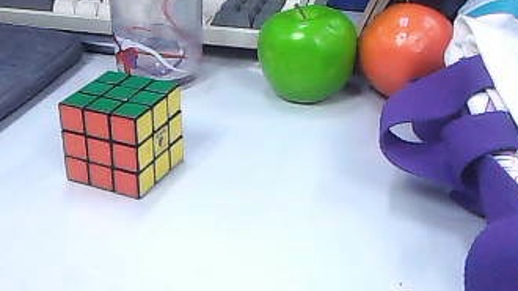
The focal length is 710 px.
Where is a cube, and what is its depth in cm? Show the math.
Location: (121, 121)
Opposite edges: (62, 134), (182, 134)
Size in pixels = 182 - 62 = 120 px
Actual size ≈ 7.9 cm
Depth = focal length * actual size / size in pixels = 710 * 7.9 / 120 = 46.7 cm
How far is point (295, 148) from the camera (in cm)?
51.2
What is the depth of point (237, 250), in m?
0.404
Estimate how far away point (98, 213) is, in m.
0.437
